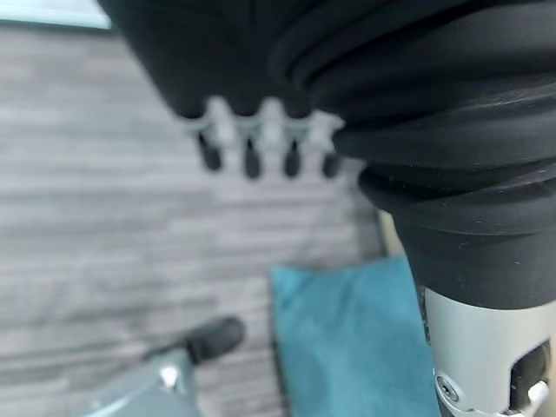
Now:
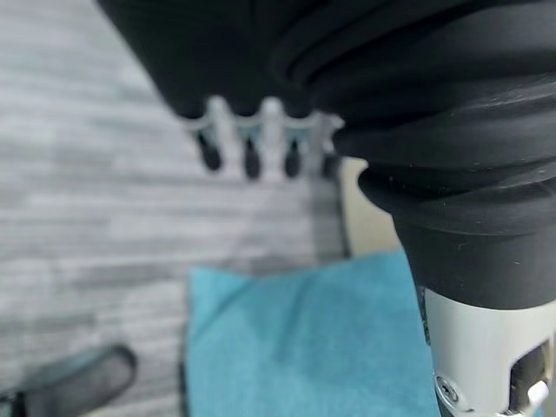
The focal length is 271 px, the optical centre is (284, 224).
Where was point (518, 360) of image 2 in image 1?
on the gripper
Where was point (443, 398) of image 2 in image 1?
on the gripper
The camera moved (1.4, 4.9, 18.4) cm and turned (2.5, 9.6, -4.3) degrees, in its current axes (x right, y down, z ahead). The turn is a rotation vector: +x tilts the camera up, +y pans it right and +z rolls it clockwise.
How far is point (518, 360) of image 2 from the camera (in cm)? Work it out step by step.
In image 1: it moves with the camera, so can't triangulate
Depth by eye: about 9.3 cm
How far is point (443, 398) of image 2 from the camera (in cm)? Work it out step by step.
In image 1: it moves with the camera, so can't triangulate
Depth by eye: about 11.9 cm
